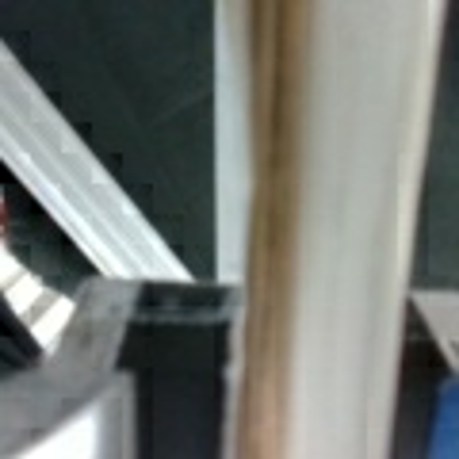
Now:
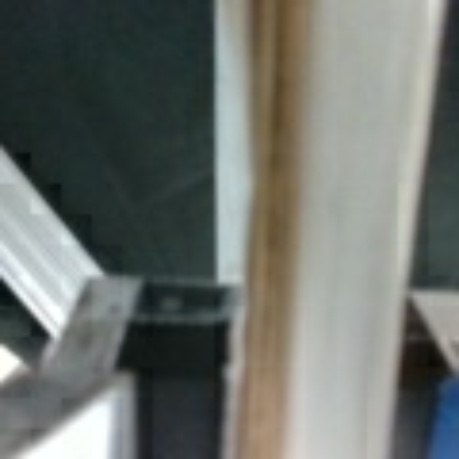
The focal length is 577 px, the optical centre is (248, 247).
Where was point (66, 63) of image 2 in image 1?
out of view
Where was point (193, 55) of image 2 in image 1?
out of view
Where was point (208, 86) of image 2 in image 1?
[207, 1]
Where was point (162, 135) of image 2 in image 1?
[164, 54]
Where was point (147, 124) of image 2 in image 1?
[149, 43]
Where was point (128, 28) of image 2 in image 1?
out of view
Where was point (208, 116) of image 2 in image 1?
[208, 33]
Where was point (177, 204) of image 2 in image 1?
[180, 124]
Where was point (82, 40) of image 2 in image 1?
out of view
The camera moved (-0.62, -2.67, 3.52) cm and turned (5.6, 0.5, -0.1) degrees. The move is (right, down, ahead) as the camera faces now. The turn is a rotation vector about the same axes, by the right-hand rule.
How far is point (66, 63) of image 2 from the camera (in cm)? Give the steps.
Same point in image 1: out of view, so can't triangulate
Estimated depth ≈ 57.0 cm
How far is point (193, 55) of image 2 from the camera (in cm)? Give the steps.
Same point in image 1: out of view, so can't triangulate
Estimated depth ≈ 50.1 cm
